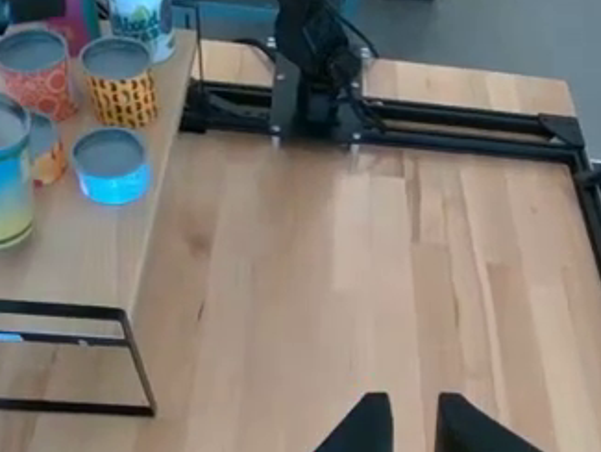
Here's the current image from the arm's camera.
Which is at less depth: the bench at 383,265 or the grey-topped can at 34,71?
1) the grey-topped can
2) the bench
1) the grey-topped can

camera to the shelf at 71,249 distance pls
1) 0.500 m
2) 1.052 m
1) 0.500 m

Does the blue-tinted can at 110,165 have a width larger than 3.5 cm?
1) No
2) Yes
2) Yes

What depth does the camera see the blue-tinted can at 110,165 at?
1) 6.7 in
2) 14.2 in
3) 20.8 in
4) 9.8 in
3) 20.8 in

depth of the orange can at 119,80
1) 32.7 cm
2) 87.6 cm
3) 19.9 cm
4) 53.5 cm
4) 53.5 cm

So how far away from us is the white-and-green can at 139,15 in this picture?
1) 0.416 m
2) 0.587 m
2) 0.587 m

